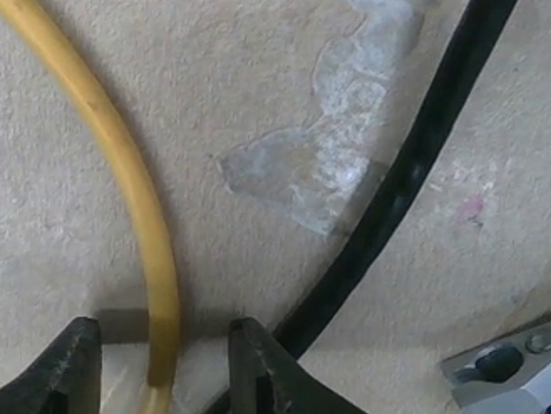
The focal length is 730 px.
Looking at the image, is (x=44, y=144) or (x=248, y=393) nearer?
(x=248, y=393)

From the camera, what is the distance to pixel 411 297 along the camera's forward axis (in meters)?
0.151

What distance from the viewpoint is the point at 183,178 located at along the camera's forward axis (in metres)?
0.137

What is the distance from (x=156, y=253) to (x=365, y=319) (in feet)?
0.150

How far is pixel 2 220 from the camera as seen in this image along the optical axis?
13.8 centimetres

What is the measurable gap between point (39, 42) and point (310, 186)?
2.18 inches

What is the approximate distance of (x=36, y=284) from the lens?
0.144 metres

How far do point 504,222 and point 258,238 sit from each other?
0.153 feet

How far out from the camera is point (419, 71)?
132mm

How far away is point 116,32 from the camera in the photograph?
0.125 metres

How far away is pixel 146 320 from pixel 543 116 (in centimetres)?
8.4

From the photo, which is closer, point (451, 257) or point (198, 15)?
point (198, 15)

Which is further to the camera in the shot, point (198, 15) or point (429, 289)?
point (429, 289)

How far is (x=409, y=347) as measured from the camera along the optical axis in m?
0.156

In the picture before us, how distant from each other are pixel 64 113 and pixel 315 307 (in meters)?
0.062

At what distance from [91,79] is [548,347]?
0.099 metres

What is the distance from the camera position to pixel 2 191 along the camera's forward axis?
13.5 centimetres

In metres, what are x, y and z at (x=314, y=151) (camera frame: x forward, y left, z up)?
(0.137, -0.007, 0.010)

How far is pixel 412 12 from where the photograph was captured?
128 millimetres

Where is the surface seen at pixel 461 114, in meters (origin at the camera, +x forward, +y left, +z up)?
(0.136, -0.032, 0.016)

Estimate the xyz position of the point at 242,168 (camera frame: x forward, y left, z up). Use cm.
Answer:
(13.7, 0.7, 0.7)
